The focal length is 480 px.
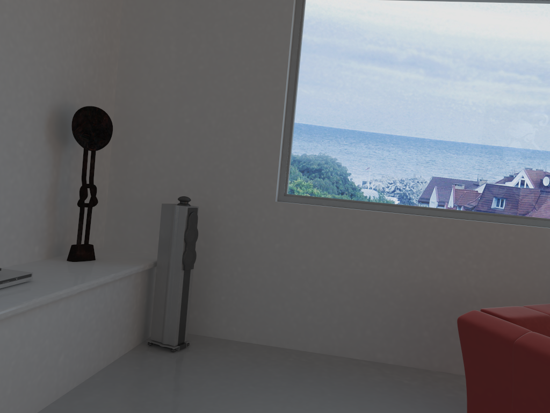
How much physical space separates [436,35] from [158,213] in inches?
107

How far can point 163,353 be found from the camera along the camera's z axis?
11.8 ft

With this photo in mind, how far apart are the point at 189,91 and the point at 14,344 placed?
2444 mm

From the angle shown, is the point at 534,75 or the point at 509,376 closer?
the point at 509,376

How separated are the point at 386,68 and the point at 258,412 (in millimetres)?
2763

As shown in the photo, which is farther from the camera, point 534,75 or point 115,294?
point 534,75

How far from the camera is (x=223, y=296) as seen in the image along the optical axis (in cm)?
403

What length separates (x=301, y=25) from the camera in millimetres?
3980

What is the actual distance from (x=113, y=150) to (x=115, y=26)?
1054 millimetres

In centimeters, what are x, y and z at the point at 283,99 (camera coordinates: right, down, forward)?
(7, -87, 390)

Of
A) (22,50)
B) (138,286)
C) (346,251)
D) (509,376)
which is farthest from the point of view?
(346,251)

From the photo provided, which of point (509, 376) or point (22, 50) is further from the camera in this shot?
point (22, 50)

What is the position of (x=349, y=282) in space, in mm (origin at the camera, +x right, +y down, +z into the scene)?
(604, 613, 3841)

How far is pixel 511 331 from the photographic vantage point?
2.41 m

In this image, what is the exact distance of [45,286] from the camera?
2.65 meters

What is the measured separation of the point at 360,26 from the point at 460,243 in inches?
75.8

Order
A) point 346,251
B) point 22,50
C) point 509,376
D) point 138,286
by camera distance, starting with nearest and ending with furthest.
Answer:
point 509,376 → point 22,50 → point 138,286 → point 346,251

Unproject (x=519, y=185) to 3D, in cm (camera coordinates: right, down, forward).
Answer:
(191, -17, 372)

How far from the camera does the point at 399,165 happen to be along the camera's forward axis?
388 centimetres

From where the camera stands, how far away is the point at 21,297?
238cm

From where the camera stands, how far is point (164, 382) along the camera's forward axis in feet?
10.1

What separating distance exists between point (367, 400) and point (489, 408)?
2.70 feet

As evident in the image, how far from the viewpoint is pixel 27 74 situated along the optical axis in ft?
10.1
